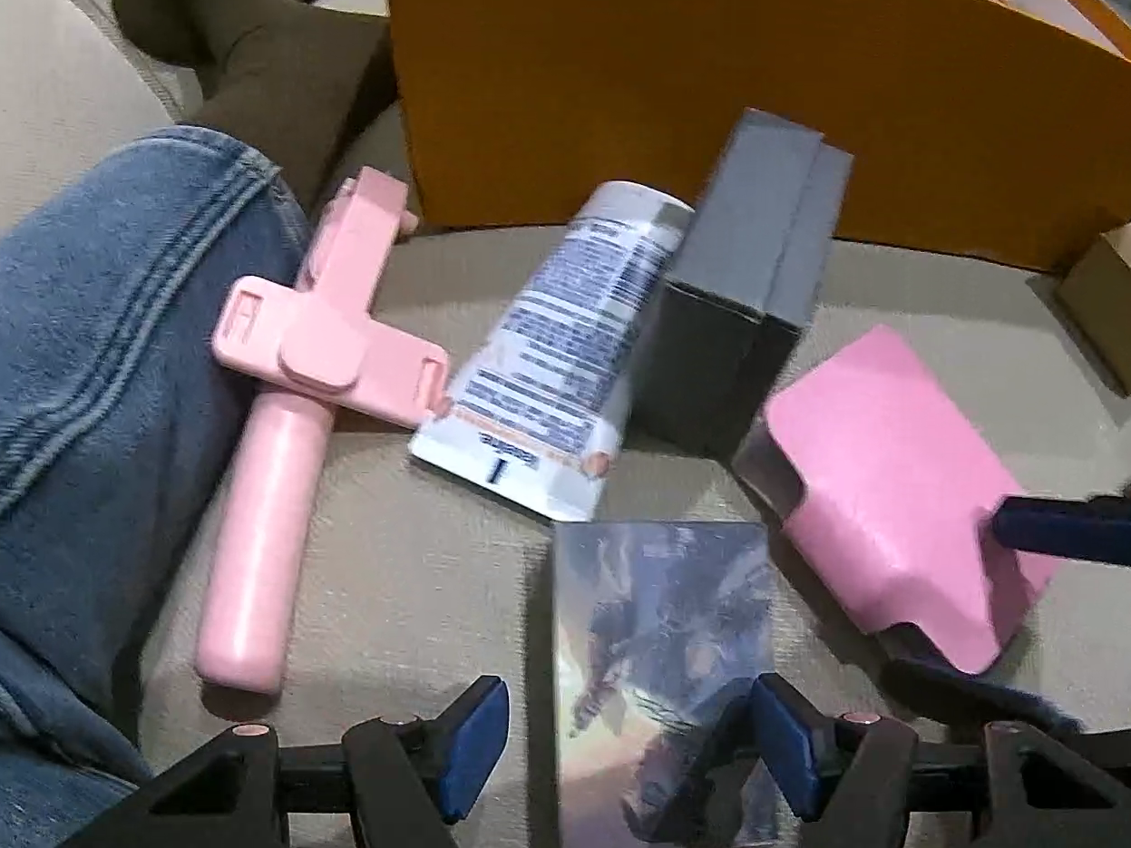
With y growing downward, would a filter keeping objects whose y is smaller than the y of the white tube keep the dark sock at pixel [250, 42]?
Yes
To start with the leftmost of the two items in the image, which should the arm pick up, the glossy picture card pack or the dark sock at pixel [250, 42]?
The dark sock
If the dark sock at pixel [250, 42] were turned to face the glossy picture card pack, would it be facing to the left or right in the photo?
Right
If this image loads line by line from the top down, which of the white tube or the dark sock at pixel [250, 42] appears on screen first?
The dark sock
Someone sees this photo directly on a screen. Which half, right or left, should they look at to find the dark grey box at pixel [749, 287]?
Right
